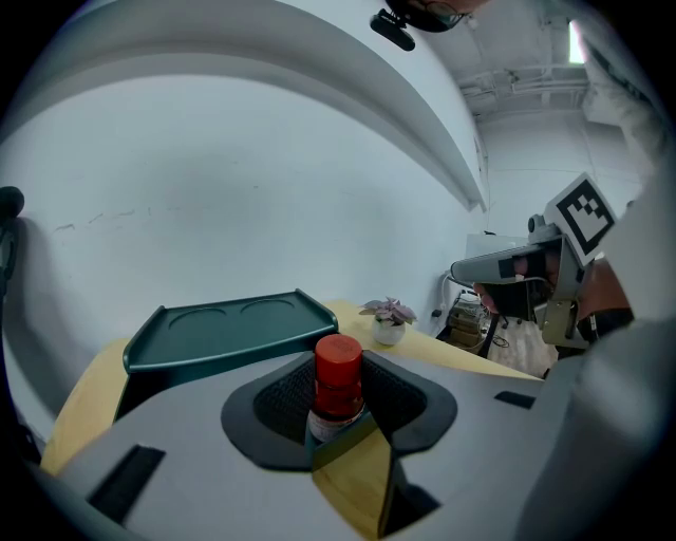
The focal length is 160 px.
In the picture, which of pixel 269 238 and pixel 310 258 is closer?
pixel 269 238

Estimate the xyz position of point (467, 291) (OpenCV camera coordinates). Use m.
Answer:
(1.456, 0.213, 1.493)

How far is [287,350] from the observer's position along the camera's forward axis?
16.4 cm

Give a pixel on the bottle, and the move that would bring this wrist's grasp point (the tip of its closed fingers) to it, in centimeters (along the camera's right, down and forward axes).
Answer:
(338, 386), offset (-0.7, 2.6, -1.3)

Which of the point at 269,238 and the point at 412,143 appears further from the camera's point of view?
the point at 412,143

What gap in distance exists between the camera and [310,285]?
41.9cm

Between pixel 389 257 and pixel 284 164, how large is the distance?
0.48 m

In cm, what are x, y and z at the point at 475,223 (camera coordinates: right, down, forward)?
(180.5, -63.6, 164.9)

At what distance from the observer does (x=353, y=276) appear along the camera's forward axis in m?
0.51

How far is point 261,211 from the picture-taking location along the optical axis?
12.44 inches

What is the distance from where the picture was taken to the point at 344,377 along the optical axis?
0.320ft

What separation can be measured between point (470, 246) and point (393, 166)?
2.085ft

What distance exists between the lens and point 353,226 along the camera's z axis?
476 mm

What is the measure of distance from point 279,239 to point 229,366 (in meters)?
0.28

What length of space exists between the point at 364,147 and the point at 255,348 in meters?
0.62

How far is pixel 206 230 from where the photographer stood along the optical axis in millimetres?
257

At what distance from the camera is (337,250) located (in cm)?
45.5

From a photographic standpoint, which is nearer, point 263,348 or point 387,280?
point 263,348
